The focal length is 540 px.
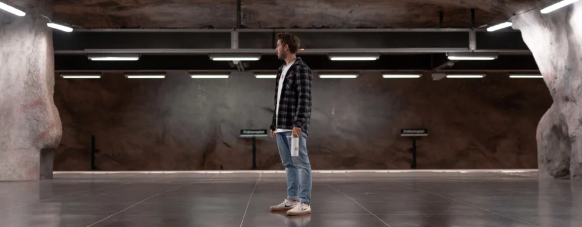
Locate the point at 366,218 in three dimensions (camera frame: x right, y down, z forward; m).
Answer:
(0.74, 1.03, 5.30)

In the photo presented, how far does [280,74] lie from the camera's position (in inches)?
239

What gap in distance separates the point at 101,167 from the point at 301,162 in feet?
65.4

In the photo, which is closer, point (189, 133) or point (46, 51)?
point (46, 51)

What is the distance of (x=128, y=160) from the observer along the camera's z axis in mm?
23664

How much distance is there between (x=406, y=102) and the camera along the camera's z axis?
24.1 metres

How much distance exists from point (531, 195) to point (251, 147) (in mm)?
16655

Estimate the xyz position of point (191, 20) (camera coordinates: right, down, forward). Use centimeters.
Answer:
(-304, -287, 1659)

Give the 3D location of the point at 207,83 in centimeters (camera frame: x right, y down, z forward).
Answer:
(-370, -132, 2389)

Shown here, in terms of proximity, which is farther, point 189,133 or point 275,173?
point 189,133

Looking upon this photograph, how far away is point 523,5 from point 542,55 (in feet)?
4.41

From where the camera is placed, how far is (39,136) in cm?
1273

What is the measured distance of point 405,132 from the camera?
78.3 feet

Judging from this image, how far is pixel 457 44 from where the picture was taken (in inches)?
626

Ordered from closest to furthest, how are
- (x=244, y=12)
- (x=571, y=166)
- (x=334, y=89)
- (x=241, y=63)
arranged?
(x=571, y=166)
(x=244, y=12)
(x=241, y=63)
(x=334, y=89)

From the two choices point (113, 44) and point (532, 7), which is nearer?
point (532, 7)

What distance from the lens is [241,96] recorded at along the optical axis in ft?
78.4

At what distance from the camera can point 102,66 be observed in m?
21.2

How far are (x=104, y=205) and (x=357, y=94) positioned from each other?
1825 centimetres

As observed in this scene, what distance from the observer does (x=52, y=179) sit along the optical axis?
43.0 ft

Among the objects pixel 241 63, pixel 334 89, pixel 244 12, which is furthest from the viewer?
pixel 334 89

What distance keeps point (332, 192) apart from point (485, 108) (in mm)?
17705

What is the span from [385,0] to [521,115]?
42.6ft
